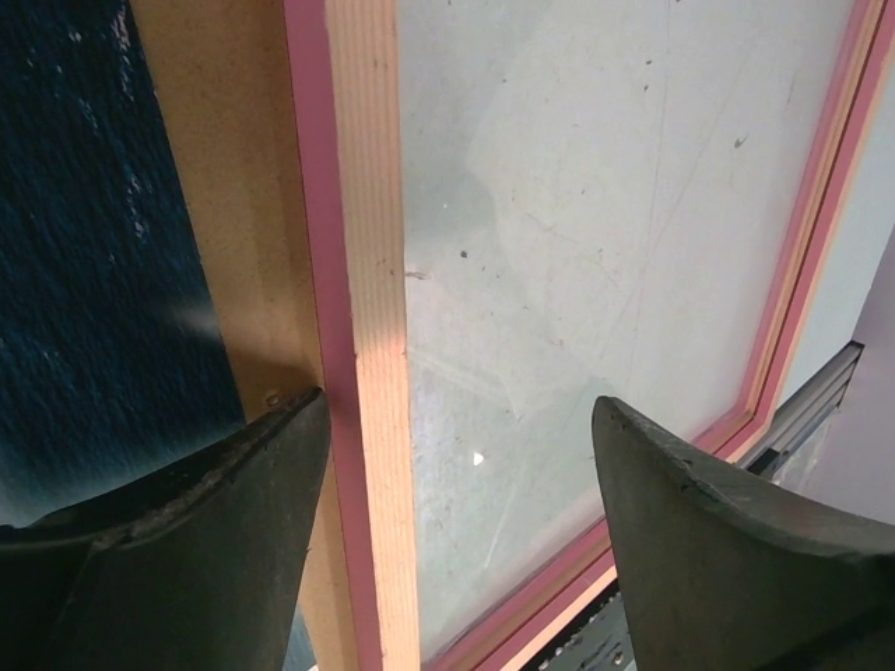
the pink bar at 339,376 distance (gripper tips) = 1.2 inches
